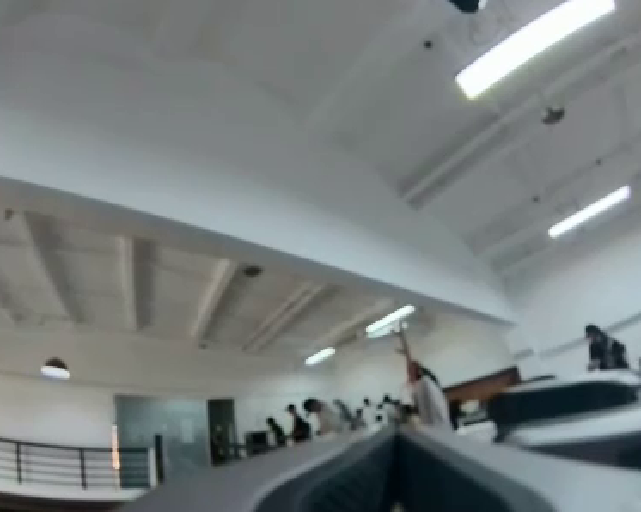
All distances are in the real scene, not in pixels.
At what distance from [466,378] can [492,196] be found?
3462mm

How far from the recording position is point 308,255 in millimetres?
1620

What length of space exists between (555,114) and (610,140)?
198.9 cm

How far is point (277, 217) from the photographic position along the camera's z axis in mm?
1652

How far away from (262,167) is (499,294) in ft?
12.646

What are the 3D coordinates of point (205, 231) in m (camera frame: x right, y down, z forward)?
(-0.579, -0.132, 1.331)

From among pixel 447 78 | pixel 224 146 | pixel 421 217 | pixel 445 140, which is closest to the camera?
pixel 224 146

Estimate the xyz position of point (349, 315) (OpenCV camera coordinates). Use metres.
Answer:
(0.552, 1.169, 5.019)

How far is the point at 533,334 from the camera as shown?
3174 mm

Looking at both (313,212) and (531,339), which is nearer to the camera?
(313,212)

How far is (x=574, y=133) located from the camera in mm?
2030

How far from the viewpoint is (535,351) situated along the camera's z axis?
3.047 metres

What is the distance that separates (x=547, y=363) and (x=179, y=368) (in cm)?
712.4

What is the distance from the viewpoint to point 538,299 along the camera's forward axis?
3292 millimetres

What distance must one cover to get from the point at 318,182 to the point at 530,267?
4016 mm

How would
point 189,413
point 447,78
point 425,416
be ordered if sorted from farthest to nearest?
1. point 189,413
2. point 447,78
3. point 425,416

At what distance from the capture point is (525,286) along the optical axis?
140.54 inches

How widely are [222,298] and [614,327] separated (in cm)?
633.2

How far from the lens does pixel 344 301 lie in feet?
15.035

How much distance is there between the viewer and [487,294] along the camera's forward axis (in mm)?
3144

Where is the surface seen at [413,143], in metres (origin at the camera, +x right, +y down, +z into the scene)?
(0.932, -1.240, 2.598)

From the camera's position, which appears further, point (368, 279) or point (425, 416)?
point (368, 279)

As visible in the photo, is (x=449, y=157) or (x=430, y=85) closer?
(x=430, y=85)
